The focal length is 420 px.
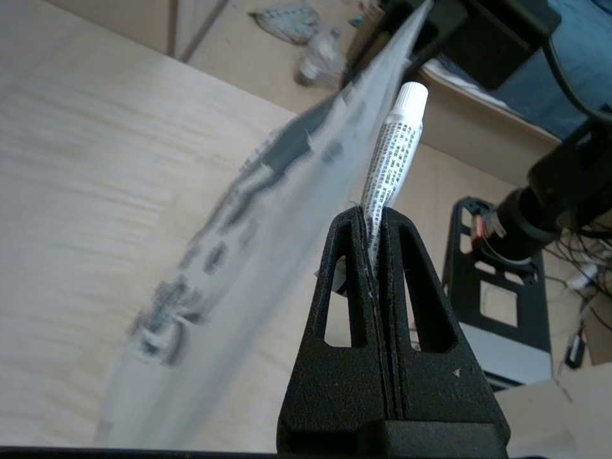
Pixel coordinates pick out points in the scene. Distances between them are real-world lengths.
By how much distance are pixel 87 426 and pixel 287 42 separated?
1.526 metres

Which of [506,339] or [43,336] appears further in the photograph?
[506,339]

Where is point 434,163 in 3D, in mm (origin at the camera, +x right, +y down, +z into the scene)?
(470, -240, 1488)

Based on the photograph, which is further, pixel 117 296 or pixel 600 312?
pixel 600 312

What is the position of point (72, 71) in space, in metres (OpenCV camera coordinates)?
(-0.174, -0.119, 0.323)

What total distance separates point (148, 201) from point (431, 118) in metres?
1.284

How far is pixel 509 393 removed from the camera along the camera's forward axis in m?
0.347

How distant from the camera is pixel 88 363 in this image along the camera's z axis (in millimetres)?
230

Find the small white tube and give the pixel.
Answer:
(394, 162)

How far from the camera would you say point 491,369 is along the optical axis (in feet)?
1.521

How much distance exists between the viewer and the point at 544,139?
1324mm

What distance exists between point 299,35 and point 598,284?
4.661 ft

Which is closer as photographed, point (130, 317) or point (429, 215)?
point (130, 317)

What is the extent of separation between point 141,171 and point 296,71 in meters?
1.280

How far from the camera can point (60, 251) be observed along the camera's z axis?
25.6 cm

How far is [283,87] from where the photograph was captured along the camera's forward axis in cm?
140.9

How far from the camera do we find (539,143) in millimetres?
1349

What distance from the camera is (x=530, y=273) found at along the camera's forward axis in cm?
55.7
